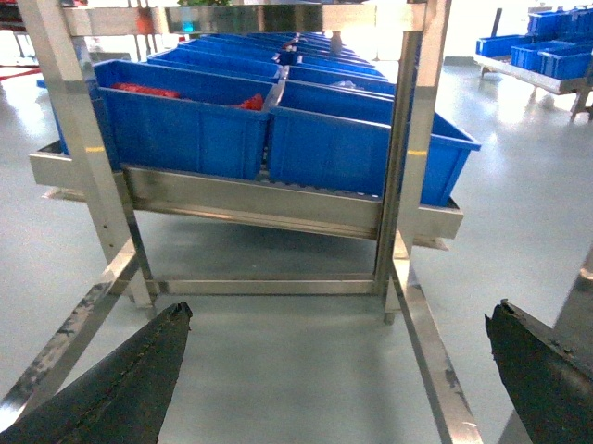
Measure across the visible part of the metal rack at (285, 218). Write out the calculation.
Actual span ≈ 82.8 cm
Edge pixels: (97, 232), (456, 207)
Apparent span = √((456 - 97)² + (232 - 207)²) = 360 px
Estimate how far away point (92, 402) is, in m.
0.07
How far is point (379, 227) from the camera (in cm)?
84.0
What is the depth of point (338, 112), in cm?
112.7
